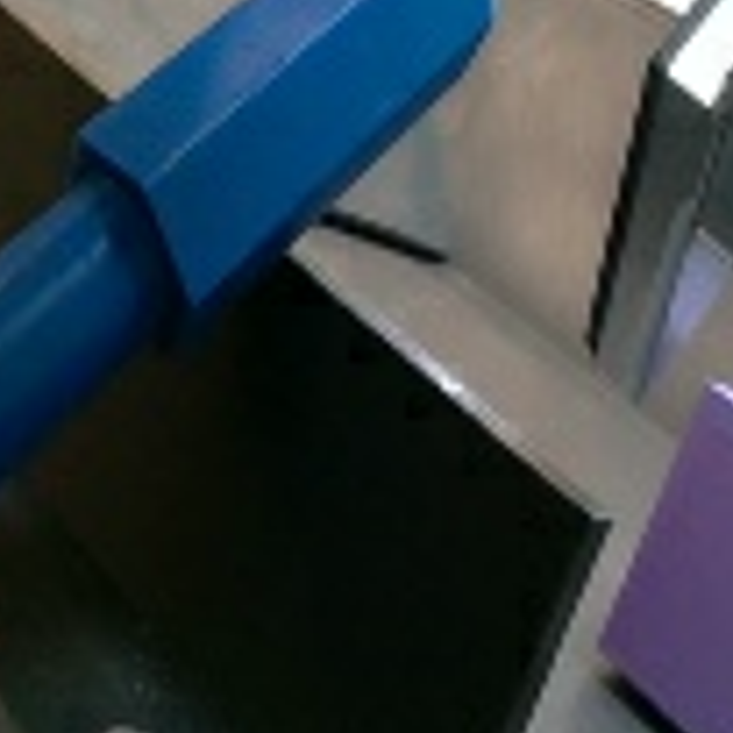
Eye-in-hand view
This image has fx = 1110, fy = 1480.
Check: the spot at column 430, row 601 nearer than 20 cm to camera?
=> yes
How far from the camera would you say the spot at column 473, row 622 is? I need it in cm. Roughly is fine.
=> 12 cm
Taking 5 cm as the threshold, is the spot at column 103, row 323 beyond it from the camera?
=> yes
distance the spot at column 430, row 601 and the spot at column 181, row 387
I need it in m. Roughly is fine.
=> 0.04 m
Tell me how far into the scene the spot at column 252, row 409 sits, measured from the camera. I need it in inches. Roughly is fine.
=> 5 in
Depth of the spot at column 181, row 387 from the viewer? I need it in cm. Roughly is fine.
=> 15 cm
